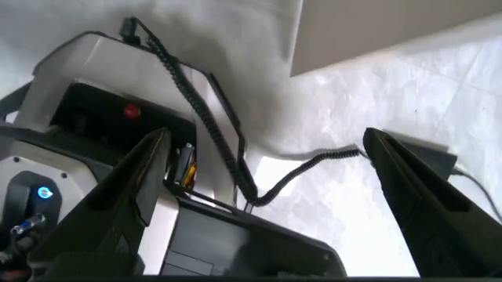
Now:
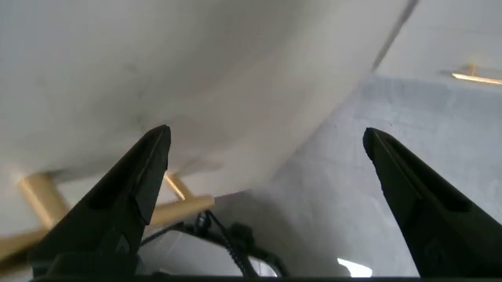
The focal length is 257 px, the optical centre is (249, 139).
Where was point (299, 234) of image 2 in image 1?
[230, 86]
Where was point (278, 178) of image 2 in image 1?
[213, 25]
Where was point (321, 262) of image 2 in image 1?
[249, 113]
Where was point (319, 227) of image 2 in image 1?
[251, 79]
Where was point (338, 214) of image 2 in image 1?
[270, 66]
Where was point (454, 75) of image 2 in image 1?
out of view
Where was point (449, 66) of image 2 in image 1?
out of view
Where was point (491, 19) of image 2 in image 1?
out of view
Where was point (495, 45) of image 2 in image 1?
out of view
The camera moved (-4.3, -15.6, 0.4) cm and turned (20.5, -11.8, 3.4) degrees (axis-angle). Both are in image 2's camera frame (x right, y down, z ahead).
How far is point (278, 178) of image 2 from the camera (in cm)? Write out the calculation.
In image 1: (213, 25)
Lens distortion: small
Corrected for the turn = (213, 25) rotated by (-20.5, 11.8, -3.4) degrees = (264, 125)
Disparity in y = 125 - 178 = -53 px
Pixels from centre = 125 - 139 = -14 px
Depth = (focal length · move down - pixels from centre · move ahead) / disparity = (257 · (-15.6) - (-14) · 0.4) / (-53) = (-4009.2 - (-5.6)) / (-53) = -4003.6 / (-53) = 75.5 cm
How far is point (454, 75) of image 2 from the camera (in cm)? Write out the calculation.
In image 1: out of view, so can't triangulate
Estimated depth ≈ 52.2 cm
